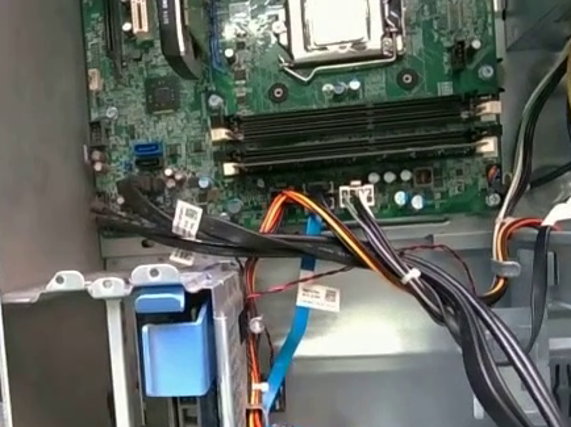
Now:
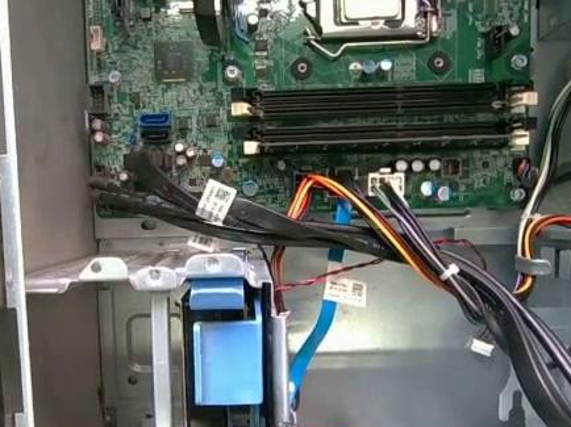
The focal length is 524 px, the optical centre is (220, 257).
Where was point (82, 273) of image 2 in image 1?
[48, 285]
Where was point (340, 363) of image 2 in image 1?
[333, 367]
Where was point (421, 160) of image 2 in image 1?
[393, 172]
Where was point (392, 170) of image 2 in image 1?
[363, 182]
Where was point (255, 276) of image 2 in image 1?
[204, 283]
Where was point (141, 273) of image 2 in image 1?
[96, 284]
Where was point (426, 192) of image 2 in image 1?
[400, 201]
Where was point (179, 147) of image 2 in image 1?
[168, 172]
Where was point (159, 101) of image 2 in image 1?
[152, 132]
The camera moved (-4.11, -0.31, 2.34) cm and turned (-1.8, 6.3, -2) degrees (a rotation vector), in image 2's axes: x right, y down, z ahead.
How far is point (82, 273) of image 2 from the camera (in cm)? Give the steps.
Same point in image 1: (48, 285)
Lens distortion: small
Without the rotation = (48, 285) rotated by (1.8, -6.3, 2) degrees = (-19, 262)
Disparity in x = -19 - 82 = -101 px
Pixels from centre = -19 - 220 = -239 px
Depth = (focal length × move right - pixels from centre × move ahead) / disparity = (524 × (-4.11) - (-239) × 2.34) / (-101) = (-2153.64 - (-559.26)) / (-101) = -1594.38 / (-101) = 15.8 cm
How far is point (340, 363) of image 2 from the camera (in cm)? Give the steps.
Same point in image 1: (333, 367)
Lens distortion: small
Without the rotation = (333, 367) rotated by (1.8, -6.3, 2) degrees = (270, 351)
Disparity in x = 270 - 340 = -70 px
Pixels from centre = 270 - 220 = 50 px
Depth = (focal length × move right - pixels from centre × move ahead) / disparity = (524 × (-4.11) - 50 × 2.34) / (-70) = (-2153.64 - 117) / (-70) = -2270.64 / (-70) = 32.4 cm
